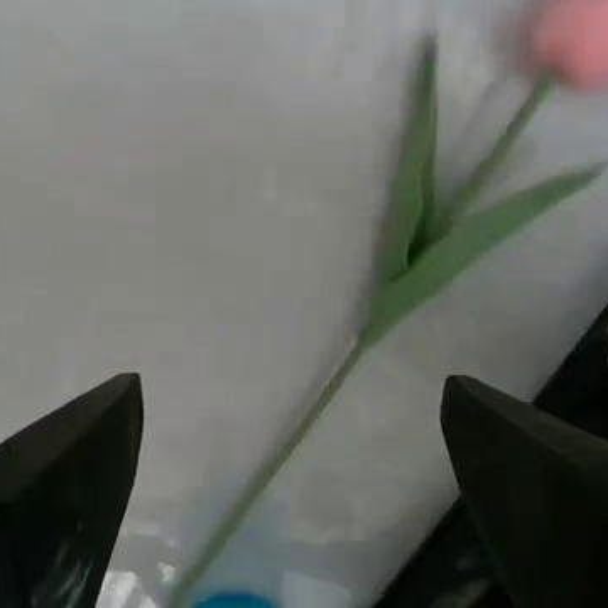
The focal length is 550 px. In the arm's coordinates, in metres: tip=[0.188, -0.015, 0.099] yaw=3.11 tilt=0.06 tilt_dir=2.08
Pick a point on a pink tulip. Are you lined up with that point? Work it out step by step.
Pink tulip: at (590, 39)
Spot straight below the gripper: (263, 243)
Gap right in the image ≈ 0.098 m
Gap up in the image ≈ 0.070 m
Image right, in the arm's axes = (cos(yaw), sin(yaw)) = (cos(3.11), sin(3.11)) = (-1.000, 0.032)
Image up, in the arm's axes = (-sin(yaw), cos(yaw)) = (-0.032, -1.000)
Move = gap right · image right + gap up · image up = 0.098 · (-1.000, 0.032) + 0.070 · (-0.032, -1.000) = (-0.100, -0.067) m
Target = tip + move = (0.188, -0.015) + (-0.100, -0.067) = (0.088, -0.082) m
Length of the move = √((-0.100)² + (-0.067)²) = 0.120 m
Lined up (within 0.02 m)? 0.120 ≥ 0.02, so no
